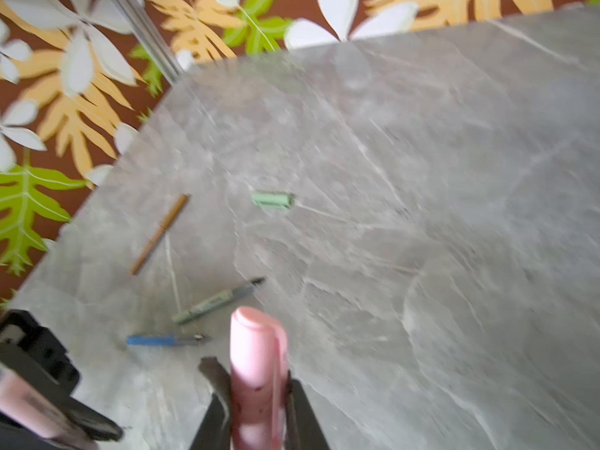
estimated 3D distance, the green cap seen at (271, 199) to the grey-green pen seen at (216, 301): 13.5 cm
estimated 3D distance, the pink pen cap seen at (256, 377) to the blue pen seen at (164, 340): 29.1 cm
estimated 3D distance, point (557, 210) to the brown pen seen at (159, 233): 44.3 cm
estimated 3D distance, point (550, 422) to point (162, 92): 87.7 cm
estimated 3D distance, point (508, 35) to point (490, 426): 38.8 cm
